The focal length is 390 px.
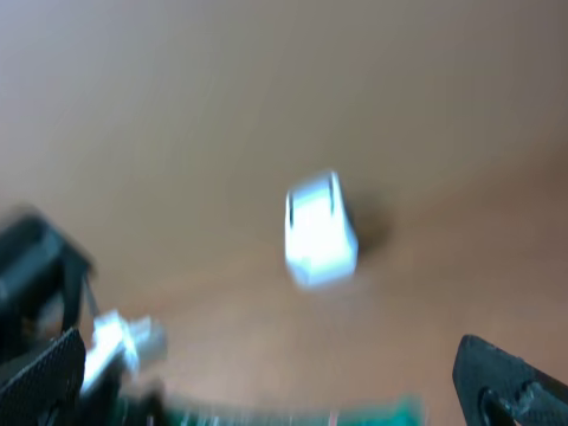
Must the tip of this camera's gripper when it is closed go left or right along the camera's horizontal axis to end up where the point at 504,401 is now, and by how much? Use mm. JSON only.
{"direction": "right", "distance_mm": 47}

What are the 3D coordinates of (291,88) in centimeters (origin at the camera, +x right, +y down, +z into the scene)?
(1.1, -18.7, 57.4)

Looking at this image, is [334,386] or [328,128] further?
[328,128]

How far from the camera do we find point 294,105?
1.919ft

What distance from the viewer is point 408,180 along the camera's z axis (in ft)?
1.950

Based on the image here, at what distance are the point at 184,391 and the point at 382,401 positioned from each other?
0.883 feet

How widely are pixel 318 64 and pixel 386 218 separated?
10.27 inches

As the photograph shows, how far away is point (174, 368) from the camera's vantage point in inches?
21.23

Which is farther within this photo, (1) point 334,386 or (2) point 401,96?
(2) point 401,96

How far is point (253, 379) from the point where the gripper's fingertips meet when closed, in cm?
37.8

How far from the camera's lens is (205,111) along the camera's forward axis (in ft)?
2.038

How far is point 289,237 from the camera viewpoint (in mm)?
563

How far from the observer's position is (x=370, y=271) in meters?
0.513

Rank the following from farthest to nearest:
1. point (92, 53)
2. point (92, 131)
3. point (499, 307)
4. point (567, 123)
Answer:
point (92, 131)
point (92, 53)
point (567, 123)
point (499, 307)

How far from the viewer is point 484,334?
340mm

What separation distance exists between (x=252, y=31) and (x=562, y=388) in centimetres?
57.4

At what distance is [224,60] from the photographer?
0.579 metres

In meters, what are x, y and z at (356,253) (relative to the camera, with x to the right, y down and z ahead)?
(0.107, 0.060, 0.572)

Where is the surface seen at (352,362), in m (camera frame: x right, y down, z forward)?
(0.068, 0.150, 0.387)

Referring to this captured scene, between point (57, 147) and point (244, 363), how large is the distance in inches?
21.92

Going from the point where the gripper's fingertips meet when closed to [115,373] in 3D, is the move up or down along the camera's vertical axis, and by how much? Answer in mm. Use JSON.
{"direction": "down", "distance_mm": 94}

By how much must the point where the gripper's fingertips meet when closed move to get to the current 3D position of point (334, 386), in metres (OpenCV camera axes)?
(0.052, 0.132, 0.276)

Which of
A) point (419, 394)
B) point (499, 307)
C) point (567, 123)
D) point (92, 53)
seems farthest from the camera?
point (92, 53)

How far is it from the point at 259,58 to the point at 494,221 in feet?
1.277

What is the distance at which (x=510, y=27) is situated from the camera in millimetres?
481

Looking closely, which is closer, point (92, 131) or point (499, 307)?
point (499, 307)

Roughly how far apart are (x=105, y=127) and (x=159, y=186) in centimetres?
14.0
